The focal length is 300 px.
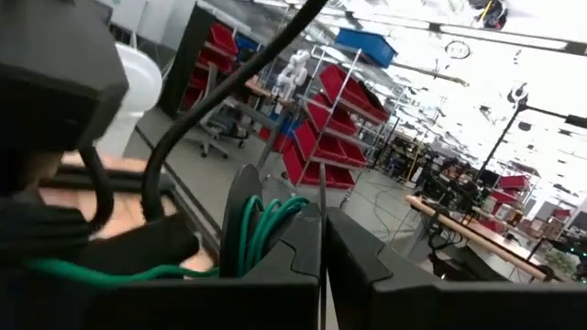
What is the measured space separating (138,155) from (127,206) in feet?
8.184

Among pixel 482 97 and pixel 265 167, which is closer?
pixel 265 167

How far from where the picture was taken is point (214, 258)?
1.734 feet

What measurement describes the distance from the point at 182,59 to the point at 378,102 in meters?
2.913

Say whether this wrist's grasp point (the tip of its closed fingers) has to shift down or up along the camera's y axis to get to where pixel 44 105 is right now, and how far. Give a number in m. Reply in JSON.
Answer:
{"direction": "up", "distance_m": 0.038}

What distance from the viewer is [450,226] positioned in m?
1.985

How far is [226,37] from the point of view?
448.1 cm

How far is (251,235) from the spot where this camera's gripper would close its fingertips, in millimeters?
29

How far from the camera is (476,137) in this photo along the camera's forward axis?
4.860 metres

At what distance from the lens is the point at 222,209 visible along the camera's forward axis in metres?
2.475

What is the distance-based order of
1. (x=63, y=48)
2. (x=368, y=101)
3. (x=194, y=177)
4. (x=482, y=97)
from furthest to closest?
(x=482, y=97), (x=368, y=101), (x=194, y=177), (x=63, y=48)

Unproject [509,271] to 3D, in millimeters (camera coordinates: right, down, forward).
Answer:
(1427, 700, 1951)

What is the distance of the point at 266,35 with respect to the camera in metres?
5.183

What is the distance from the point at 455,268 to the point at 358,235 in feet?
7.763

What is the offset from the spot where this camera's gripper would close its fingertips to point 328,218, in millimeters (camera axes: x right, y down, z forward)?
(0, -3, -18)

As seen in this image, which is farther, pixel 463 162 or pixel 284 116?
pixel 463 162

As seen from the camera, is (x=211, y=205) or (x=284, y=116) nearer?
(x=211, y=205)

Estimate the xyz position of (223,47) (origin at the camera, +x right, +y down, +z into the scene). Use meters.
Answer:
(-1.053, -1.756, 4.339)

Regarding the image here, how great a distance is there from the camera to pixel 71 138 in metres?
0.106

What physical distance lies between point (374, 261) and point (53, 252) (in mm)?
129

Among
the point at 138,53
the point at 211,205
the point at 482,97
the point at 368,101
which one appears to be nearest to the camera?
the point at 138,53

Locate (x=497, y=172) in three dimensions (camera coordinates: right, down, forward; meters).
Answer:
(3.161, 0.096, 4.586)

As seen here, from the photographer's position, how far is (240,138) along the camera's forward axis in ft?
14.650

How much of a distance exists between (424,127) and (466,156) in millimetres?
834

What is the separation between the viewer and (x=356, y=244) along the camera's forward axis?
7.4cm

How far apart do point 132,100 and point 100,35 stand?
5.899 feet

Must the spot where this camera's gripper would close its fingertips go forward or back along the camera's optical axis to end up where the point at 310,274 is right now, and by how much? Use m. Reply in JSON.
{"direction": "back", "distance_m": 0.050}
